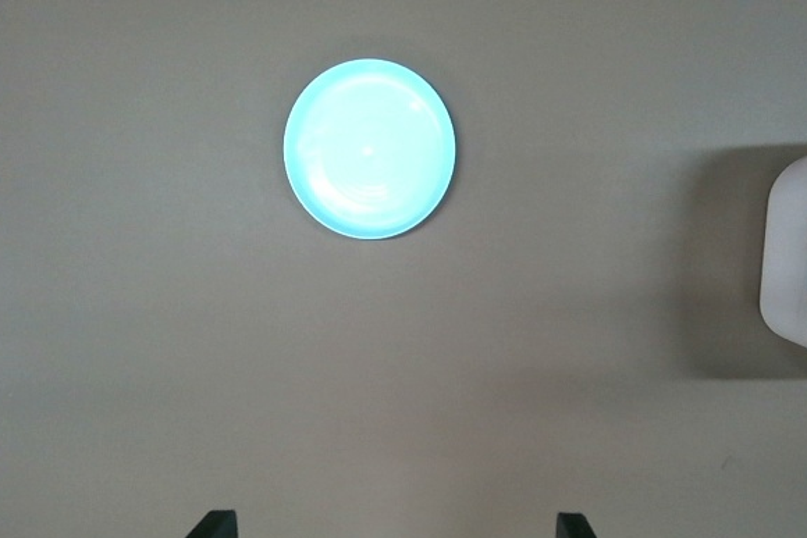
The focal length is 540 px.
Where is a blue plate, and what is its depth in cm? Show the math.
Position in the image: (368, 138)
Edges: (370, 60), (370, 238)
Span in pixels = 238 - 60 = 178 px
Physical span ≈ 18.5 cm
Depth = focal length · physical span / span in pixels = 540 · 18.5 / 178 = 56.1 cm
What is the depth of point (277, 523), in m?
0.68
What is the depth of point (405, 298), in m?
0.62
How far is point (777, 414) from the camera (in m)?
0.62
